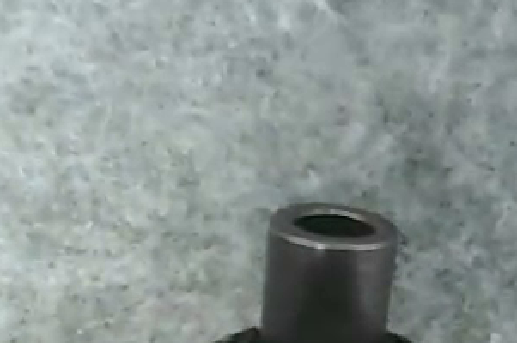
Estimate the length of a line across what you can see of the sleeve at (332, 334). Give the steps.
True size ≈ 2.0 cm
Edge pixels: (258, 329), (387, 339)
Size in the image = √((387 − 258)² + (339 − 329)²) = 129 px
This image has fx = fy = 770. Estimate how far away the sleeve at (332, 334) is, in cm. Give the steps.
Depth = focal length × true size ÷ size in the image = 770 × 2.0 ÷ 129 = 11.9 cm
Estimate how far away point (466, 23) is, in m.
0.14
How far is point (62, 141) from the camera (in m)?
0.14
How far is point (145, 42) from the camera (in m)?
0.13
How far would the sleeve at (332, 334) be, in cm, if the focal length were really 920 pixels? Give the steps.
Depth = focal length × true size ÷ size in the image = 920 × 2.0 ÷ 129 = 14.3 cm
